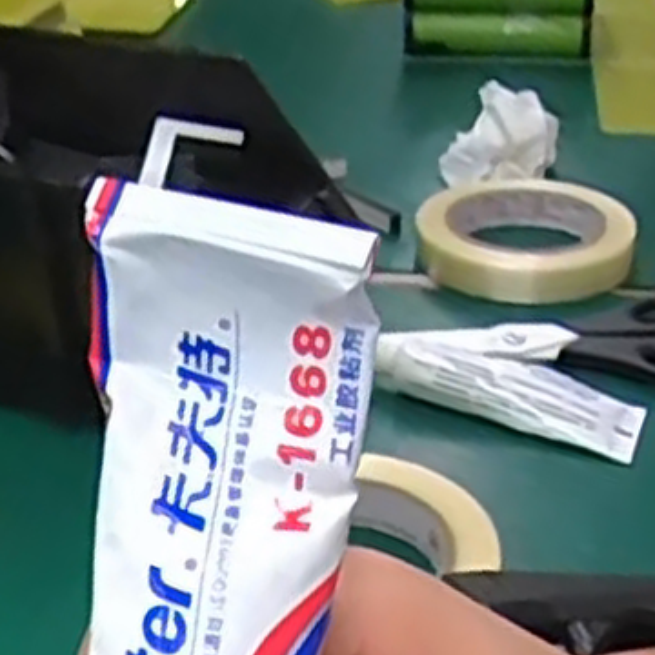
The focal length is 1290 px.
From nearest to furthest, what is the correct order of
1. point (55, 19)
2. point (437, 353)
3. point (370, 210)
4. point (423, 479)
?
1. point (423, 479)
2. point (437, 353)
3. point (370, 210)
4. point (55, 19)

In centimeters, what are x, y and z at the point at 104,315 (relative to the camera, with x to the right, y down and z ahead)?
(-3.5, -0.2, 20.7)

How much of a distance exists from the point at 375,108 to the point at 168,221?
79.5 centimetres

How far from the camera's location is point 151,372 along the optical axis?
20.9 cm

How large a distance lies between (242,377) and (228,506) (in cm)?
2.1

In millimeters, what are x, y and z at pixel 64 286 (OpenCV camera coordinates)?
(-105, -16, 520)

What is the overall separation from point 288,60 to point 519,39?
0.177m

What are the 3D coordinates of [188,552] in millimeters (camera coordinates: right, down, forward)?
(-22, 35, 199)

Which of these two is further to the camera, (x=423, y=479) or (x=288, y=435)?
(x=423, y=479)

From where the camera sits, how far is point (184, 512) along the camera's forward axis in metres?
0.202

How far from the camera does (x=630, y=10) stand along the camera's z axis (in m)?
1.081

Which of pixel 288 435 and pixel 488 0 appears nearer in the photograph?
pixel 288 435

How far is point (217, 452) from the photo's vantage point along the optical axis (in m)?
0.205

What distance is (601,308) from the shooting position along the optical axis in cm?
62.3

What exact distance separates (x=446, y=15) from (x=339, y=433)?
2.663 ft

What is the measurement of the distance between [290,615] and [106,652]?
0.030 m

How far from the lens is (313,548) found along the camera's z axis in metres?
0.199

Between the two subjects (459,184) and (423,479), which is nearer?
(423,479)

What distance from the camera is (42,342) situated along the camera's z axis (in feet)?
1.796

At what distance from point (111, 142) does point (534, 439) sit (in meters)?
0.264

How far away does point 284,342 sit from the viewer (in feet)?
0.665

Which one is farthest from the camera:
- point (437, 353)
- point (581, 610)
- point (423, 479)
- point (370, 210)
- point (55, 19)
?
point (55, 19)

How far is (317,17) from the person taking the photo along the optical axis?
1.059 m
